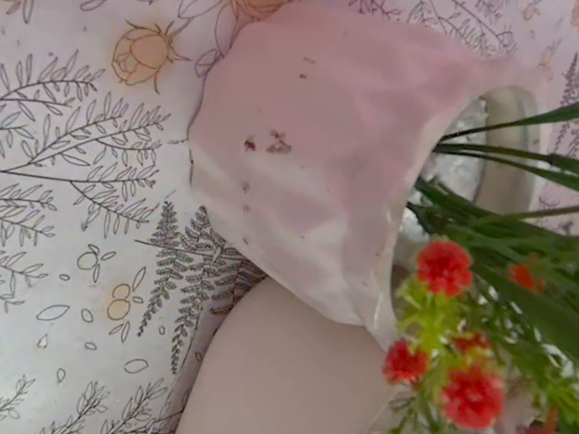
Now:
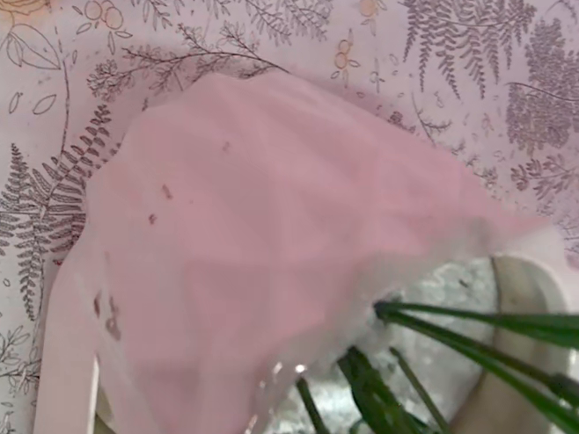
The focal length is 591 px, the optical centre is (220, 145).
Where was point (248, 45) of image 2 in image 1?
hidden
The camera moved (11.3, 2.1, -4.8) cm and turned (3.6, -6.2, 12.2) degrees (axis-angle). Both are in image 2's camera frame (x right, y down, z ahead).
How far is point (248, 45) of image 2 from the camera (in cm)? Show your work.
In image 1: hidden, so can't triangulate
Depth ≈ 31.5 cm
